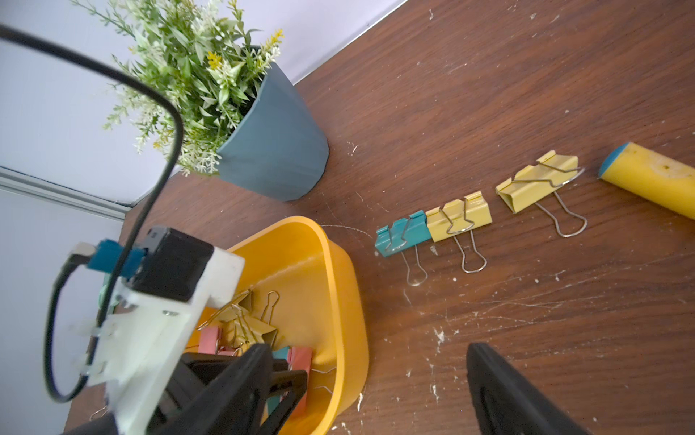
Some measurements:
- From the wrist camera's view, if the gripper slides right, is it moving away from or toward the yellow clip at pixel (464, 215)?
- toward
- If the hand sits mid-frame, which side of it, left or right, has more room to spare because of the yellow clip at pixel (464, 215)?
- left
